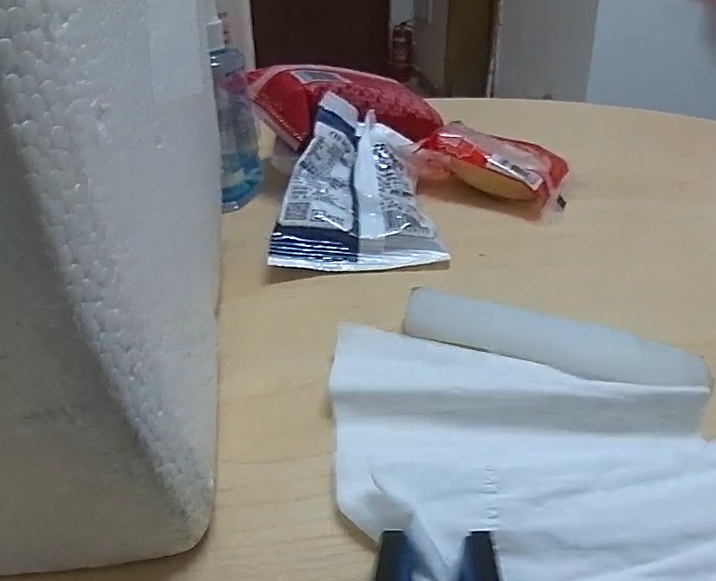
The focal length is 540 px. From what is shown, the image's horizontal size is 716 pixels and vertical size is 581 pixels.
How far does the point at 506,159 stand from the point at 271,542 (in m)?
0.22

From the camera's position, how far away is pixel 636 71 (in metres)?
1.42

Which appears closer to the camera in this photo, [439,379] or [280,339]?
[439,379]

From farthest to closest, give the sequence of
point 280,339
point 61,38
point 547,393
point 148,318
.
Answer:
point 280,339 > point 547,393 > point 148,318 > point 61,38

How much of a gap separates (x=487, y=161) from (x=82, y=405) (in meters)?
0.23

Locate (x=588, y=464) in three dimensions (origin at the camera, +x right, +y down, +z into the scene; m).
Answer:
(0.064, 0.047, 0.134)

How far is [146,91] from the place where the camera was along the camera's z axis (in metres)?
0.12

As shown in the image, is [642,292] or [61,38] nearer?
[61,38]

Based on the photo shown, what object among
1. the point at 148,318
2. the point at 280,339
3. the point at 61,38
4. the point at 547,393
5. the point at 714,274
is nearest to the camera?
the point at 61,38

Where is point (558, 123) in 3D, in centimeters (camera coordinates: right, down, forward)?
(15.9, -14.5, 41.1)

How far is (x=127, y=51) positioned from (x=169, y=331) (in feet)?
0.21

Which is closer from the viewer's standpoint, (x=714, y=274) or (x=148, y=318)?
(x=148, y=318)

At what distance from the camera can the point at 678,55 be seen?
54.27 inches

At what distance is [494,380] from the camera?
0.521 feet

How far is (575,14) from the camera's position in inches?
57.00

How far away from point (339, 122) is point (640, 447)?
220 millimetres

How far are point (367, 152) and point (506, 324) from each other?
132 millimetres

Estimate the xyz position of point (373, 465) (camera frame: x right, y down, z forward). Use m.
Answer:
(0.004, 0.048, 0.141)

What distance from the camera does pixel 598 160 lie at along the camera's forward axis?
0.34 m

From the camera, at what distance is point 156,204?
0.398 ft

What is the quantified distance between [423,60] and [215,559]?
370.6cm

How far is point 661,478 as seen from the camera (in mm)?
125

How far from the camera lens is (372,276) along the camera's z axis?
0.737 ft
